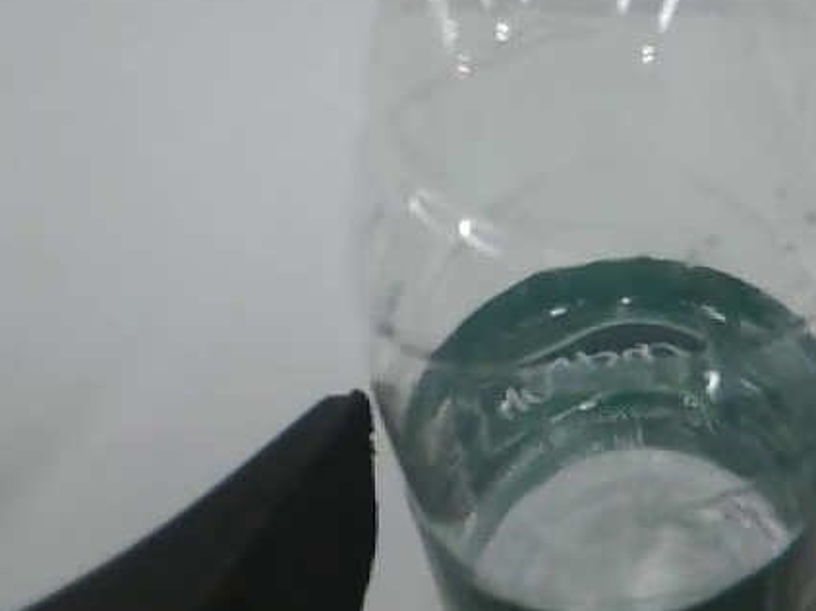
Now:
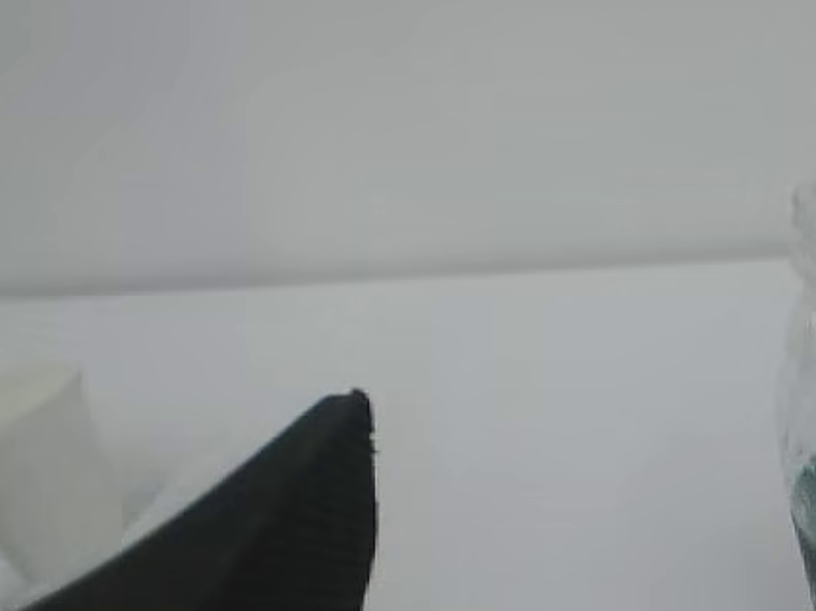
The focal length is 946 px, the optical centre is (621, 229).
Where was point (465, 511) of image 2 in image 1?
out of view
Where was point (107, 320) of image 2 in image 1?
out of view
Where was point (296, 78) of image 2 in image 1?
out of view
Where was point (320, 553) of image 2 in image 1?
on the gripper
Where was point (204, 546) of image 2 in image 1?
on the gripper
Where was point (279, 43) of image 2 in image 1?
out of view
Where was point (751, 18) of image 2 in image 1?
out of view
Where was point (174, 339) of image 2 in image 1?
out of view
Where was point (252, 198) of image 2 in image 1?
out of view
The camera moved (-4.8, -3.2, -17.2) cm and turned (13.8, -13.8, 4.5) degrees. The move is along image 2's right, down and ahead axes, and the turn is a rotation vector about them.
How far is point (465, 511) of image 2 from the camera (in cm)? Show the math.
Same point in image 1: out of view, so can't triangulate
Estimated depth ≈ 46.0 cm
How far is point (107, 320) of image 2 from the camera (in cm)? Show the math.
Same point in image 1: out of view, so can't triangulate
Estimated depth ≈ 77.3 cm
